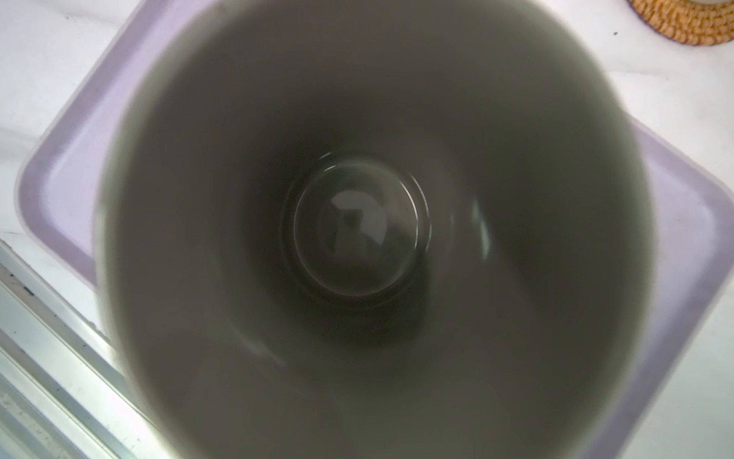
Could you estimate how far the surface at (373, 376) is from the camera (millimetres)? From the viewpoint of this photo, the surface at (373, 376) is 82 millimetres away.
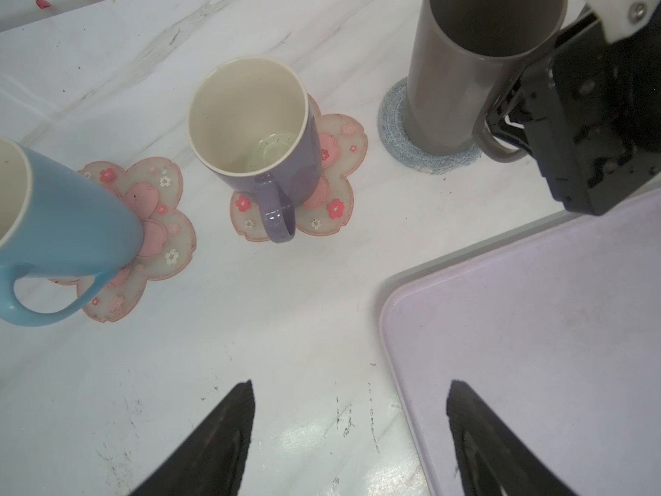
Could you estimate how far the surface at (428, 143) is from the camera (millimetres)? From the viewpoint of this photo, the surface at (428, 143) is 243 millimetres away.
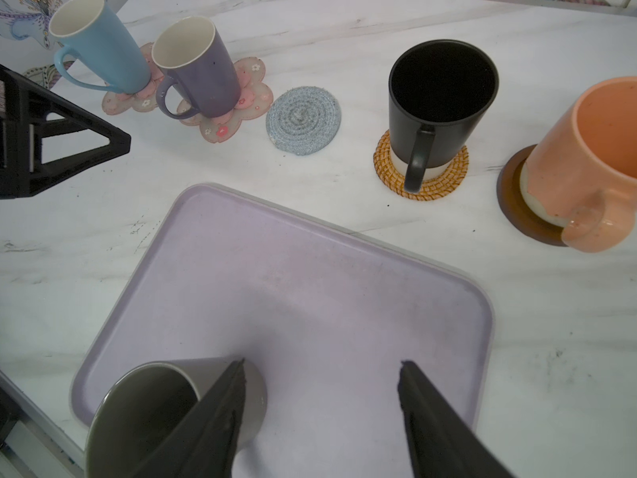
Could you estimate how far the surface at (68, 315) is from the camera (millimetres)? From the viewpoint of this photo, the surface at (68, 315) is 337 millimetres away.
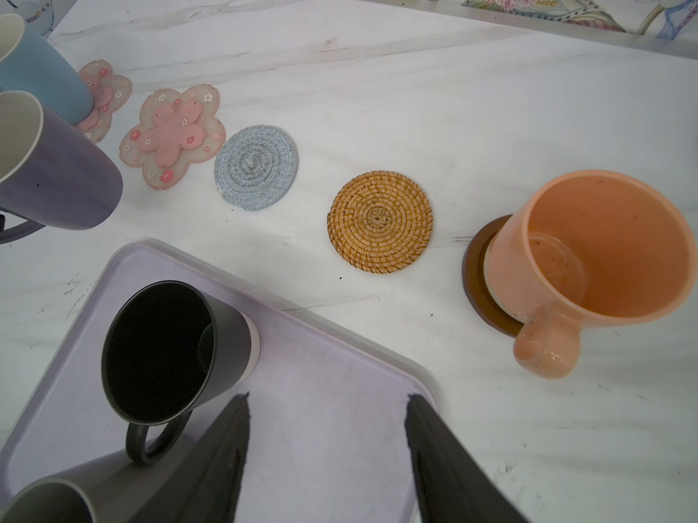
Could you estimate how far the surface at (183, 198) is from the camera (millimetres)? From the viewpoint of this photo, the surface at (183, 198) is 346 millimetres away.
